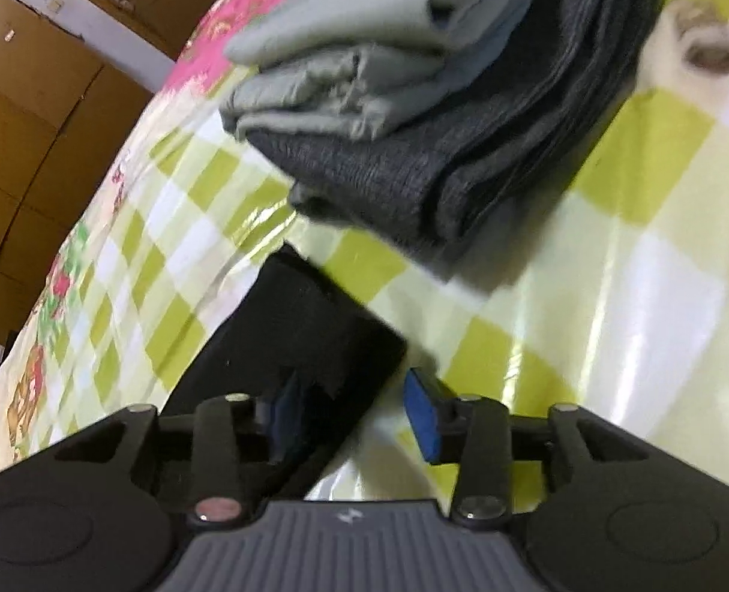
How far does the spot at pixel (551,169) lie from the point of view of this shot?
Roughly 0.166 m
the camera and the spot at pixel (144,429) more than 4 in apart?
No
